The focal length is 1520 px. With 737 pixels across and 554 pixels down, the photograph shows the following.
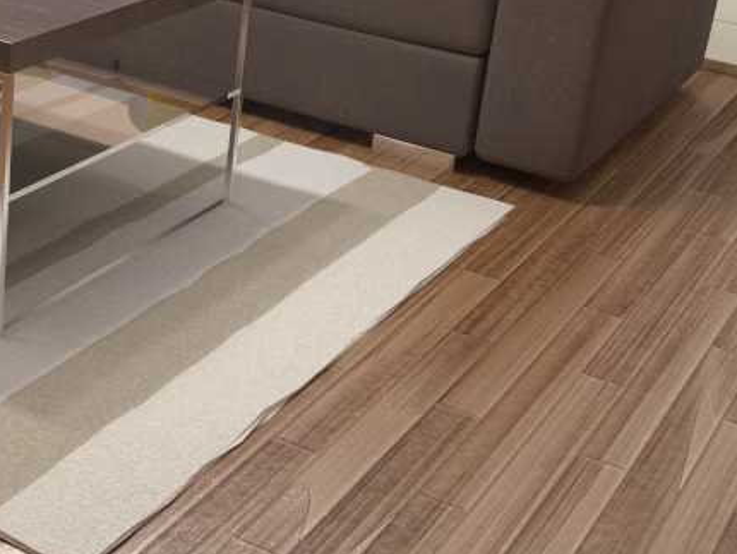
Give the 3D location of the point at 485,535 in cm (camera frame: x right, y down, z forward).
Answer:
(17, 39, 237)

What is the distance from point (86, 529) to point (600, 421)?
981mm

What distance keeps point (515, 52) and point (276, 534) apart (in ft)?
5.43

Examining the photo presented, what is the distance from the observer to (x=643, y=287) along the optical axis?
10.8 ft

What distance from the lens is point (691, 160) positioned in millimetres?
4095

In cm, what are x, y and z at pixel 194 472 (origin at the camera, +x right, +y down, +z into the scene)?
(-27, 31, 238)

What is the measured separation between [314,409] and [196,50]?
1.58 meters

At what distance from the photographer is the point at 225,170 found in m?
3.58

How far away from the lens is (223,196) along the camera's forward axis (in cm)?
339

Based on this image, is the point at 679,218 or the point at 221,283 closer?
the point at 221,283

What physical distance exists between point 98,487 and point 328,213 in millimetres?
1250

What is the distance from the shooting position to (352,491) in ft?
7.94

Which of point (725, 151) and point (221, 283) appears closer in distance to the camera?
point (221, 283)

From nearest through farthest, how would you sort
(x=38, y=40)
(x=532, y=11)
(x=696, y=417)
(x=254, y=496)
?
(x=254, y=496), (x=38, y=40), (x=696, y=417), (x=532, y=11)

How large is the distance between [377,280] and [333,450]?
2.19 feet

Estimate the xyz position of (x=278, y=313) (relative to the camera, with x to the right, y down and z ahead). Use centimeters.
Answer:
(-17, 7, 292)

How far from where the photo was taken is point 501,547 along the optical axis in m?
2.34

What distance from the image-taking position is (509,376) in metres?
2.85

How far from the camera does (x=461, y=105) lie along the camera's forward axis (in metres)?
3.68

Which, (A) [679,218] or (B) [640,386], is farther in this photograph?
(A) [679,218]

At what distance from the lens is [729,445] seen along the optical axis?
108 inches

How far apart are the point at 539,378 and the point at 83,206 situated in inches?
42.0

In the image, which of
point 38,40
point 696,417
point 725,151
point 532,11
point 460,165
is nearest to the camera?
point 38,40
